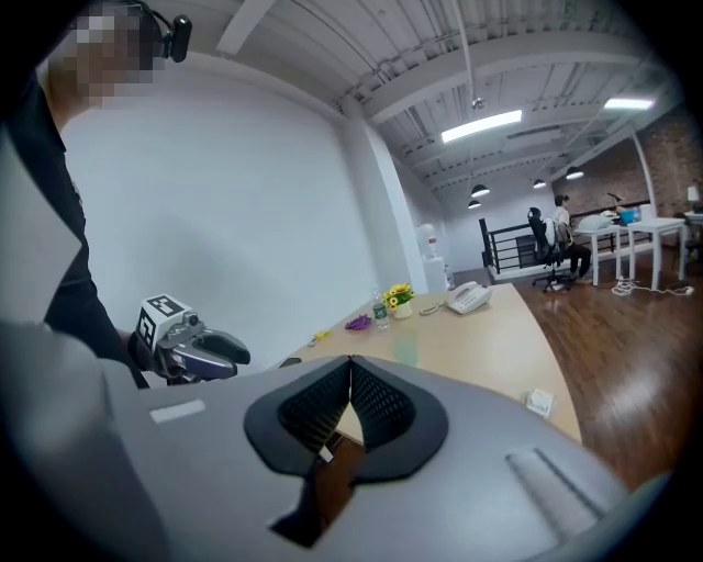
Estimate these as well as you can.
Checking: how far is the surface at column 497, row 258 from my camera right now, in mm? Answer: Somewhere near 2659mm.
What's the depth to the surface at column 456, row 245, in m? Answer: Its depth is about 5.330m.
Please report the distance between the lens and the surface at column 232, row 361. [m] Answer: 0.184m.
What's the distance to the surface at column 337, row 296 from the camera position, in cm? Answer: About 111.4cm.
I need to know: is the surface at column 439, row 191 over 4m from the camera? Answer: yes
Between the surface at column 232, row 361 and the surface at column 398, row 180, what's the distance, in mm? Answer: ~2140mm
